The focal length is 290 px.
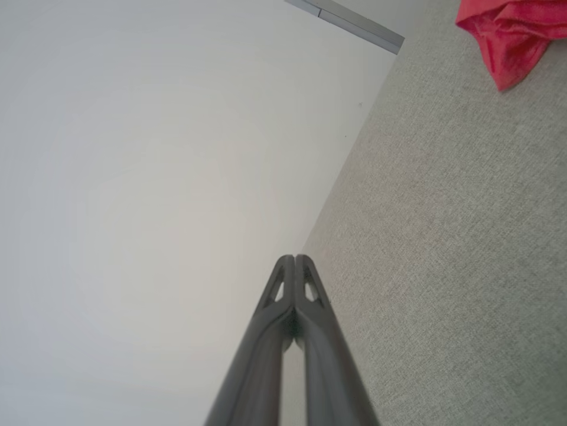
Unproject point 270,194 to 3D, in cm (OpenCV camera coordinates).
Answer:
(-2.8, -3.9, 61.6)

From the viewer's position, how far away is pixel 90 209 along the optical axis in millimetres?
604

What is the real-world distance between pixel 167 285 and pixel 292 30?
57.1cm

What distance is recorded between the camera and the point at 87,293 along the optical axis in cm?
65.2

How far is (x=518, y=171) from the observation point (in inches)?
5.81

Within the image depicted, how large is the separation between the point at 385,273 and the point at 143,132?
513 mm

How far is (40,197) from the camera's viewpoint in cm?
57.8

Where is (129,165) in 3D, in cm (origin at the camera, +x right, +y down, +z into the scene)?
(-30.2, -9.3, 57.7)

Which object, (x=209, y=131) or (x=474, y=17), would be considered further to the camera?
(x=209, y=131)

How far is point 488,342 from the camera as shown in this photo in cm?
14.1

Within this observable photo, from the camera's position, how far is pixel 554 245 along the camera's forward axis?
124mm

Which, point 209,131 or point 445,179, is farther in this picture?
point 209,131

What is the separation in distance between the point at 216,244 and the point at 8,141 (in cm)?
42.0

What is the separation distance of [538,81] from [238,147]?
0.50 m

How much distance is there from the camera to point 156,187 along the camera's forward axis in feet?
1.97

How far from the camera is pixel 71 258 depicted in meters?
0.65

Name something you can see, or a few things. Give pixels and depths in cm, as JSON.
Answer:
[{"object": "garment", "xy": [528, 26], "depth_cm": 14.3}]

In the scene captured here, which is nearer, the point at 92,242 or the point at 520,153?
the point at 520,153
